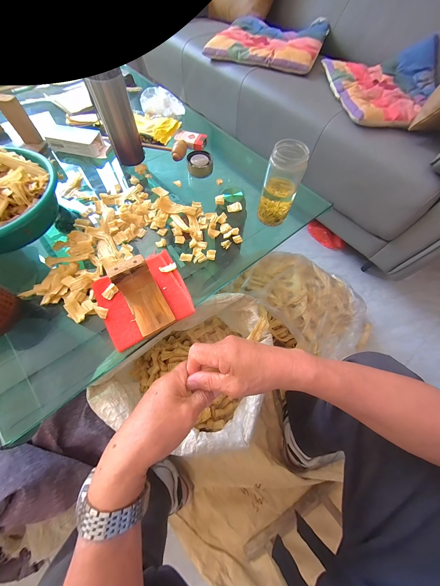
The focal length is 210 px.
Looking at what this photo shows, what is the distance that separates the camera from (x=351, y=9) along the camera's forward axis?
0.852 m

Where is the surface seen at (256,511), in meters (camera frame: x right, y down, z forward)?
(0.100, 0.602, 0.580)

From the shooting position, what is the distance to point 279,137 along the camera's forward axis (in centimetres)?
84.7

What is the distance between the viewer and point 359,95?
657 millimetres

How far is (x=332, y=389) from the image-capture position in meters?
0.244

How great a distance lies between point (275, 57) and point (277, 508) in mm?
1497

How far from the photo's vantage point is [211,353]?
255 mm

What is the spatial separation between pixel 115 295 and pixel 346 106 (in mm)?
889

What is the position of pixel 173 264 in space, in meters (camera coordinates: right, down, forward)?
(-0.094, -0.057, 0.422)

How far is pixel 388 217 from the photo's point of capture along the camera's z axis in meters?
0.712

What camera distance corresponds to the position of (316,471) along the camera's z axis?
1.903 feet

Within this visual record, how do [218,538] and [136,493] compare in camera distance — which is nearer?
[136,493]

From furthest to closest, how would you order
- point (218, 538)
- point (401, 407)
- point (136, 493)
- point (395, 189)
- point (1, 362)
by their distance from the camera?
point (395, 189)
point (218, 538)
point (1, 362)
point (401, 407)
point (136, 493)

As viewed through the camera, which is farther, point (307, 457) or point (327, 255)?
point (327, 255)

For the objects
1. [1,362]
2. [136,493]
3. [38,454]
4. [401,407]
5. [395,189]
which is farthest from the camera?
[395,189]

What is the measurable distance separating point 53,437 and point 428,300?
1.630 metres

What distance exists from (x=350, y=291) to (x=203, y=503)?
2.641 ft

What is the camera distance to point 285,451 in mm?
634

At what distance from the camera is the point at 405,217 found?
68.0 centimetres

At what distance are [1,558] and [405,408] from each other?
2.608 feet

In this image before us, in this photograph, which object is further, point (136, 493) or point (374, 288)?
point (374, 288)

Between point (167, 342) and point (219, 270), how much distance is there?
0.314 m

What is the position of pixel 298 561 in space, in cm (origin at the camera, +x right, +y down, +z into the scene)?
(19.7, 67.2, 52.7)
